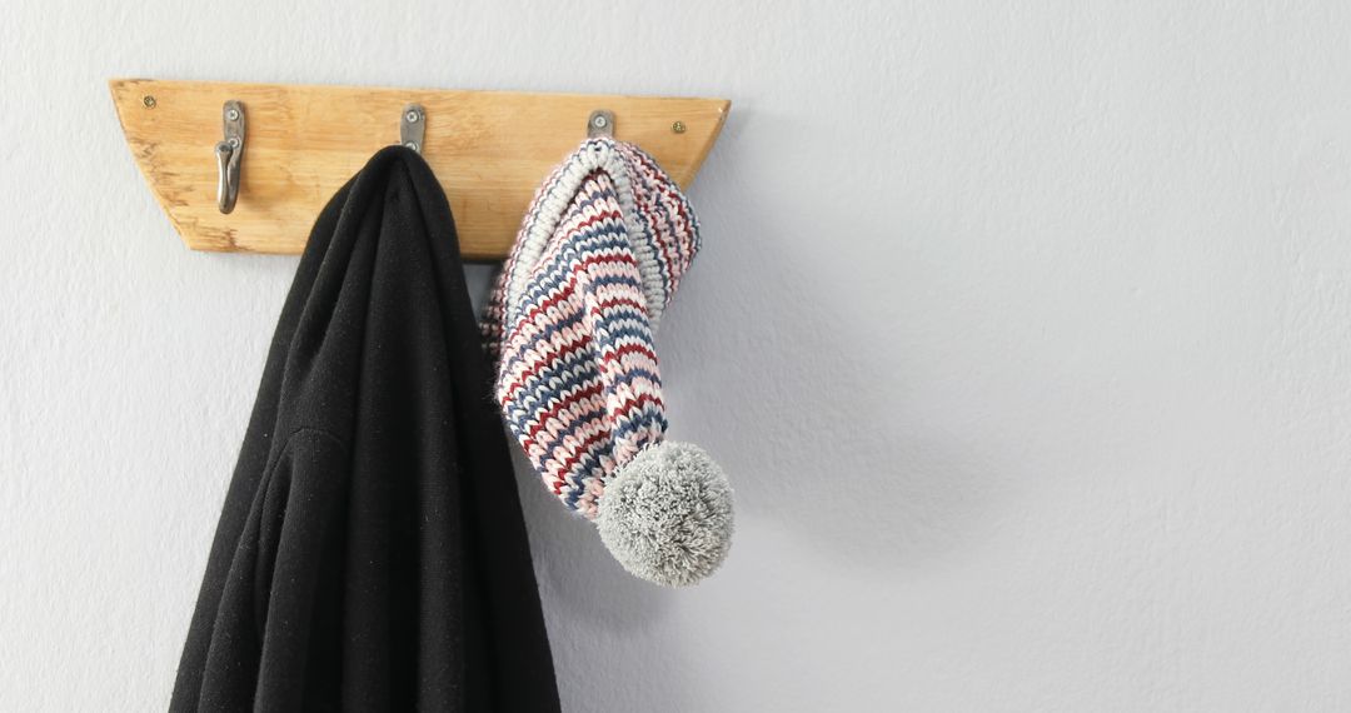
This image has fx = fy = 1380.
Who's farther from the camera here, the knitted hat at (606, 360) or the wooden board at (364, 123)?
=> The wooden board.
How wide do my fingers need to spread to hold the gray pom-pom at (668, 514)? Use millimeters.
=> 85 millimeters.
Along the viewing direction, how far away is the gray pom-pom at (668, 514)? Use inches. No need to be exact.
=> 32 inches.
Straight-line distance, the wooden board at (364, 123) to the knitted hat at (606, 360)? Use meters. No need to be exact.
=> 0.28 meters.
